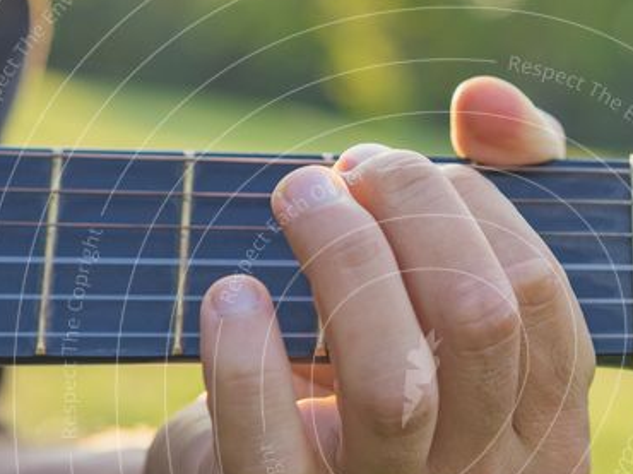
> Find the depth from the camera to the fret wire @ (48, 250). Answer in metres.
Estimated at 0.558 m.
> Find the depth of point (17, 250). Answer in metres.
Estimated at 0.559 m.
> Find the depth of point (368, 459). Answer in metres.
Estimated at 0.521 m.
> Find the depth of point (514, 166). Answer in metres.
Estimated at 0.556 m.
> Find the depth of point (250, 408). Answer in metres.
Estimated at 0.507 m.
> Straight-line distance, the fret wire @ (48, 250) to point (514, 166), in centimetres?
About 12.0 cm.
